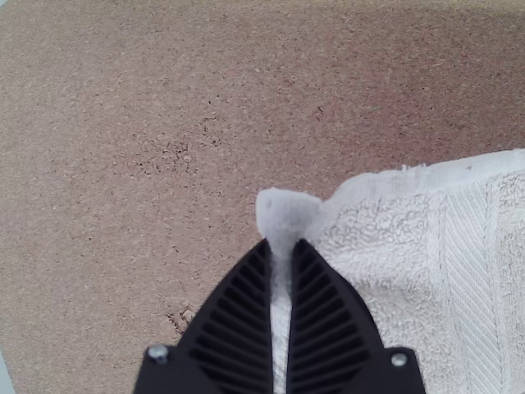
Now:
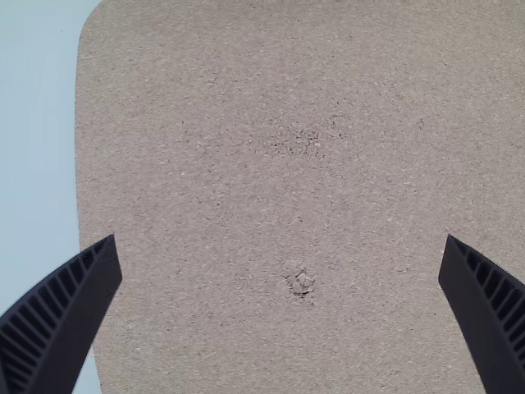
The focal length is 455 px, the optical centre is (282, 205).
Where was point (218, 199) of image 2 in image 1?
[89, 233]
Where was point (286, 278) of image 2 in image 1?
[170, 317]
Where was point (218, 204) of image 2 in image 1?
[90, 239]
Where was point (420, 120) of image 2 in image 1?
[317, 108]
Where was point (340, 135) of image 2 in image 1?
[213, 142]
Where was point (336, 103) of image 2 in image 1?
[208, 102]
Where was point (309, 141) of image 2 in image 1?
[178, 155]
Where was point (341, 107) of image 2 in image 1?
[214, 107]
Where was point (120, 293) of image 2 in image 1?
[22, 335]
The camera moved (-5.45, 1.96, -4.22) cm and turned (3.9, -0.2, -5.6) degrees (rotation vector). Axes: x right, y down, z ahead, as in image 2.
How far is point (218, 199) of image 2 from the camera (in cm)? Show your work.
In image 1: (89, 233)
Lens distortion: too large to triangulate
Depth: about 22.7 cm
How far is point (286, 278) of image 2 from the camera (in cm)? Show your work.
In image 1: (170, 317)
Lens distortion: too large to triangulate
Depth: about 22.3 cm
